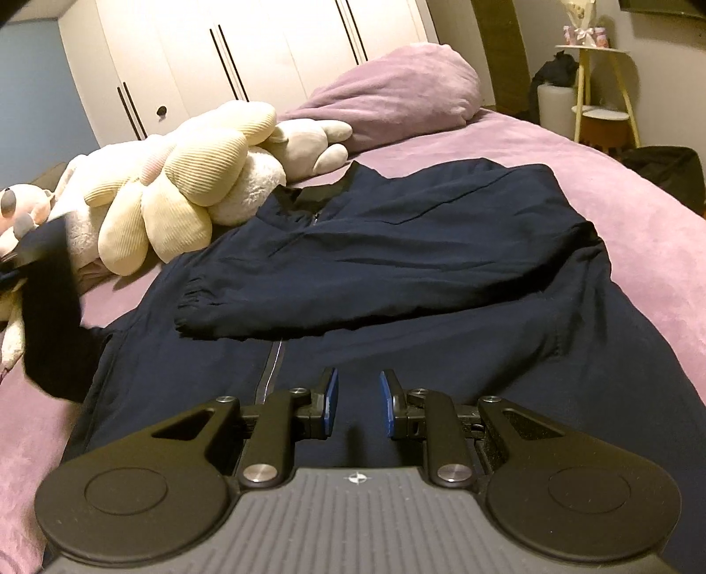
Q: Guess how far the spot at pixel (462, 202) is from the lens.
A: That's 330 millimeters.
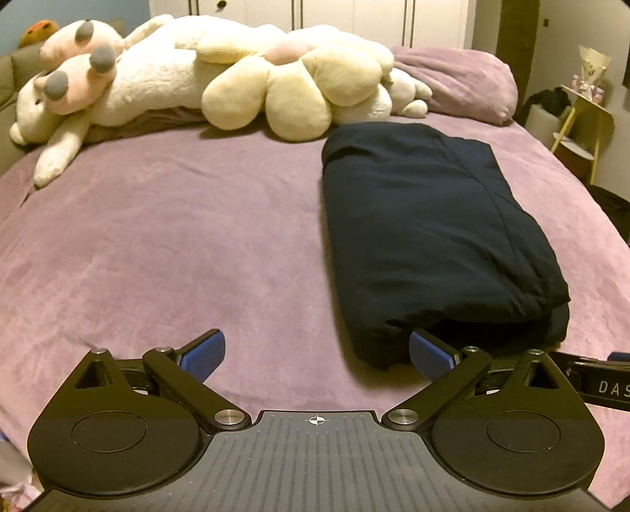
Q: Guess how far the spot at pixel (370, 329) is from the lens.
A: That's 240 millimeters.
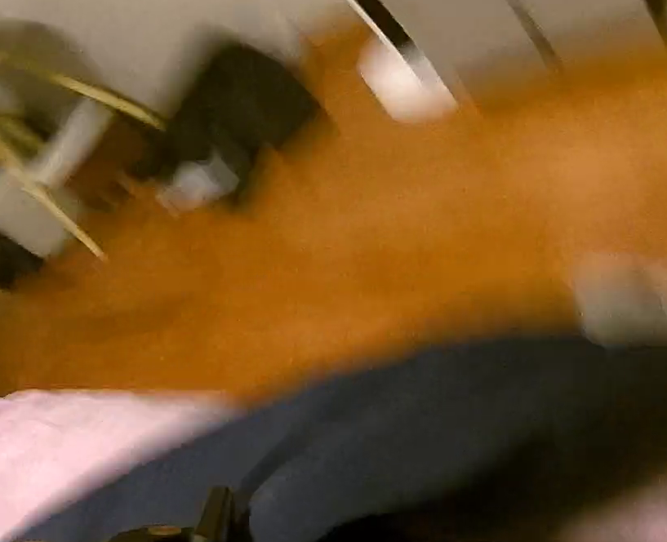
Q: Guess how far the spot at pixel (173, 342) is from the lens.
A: That's 1424 millimeters.
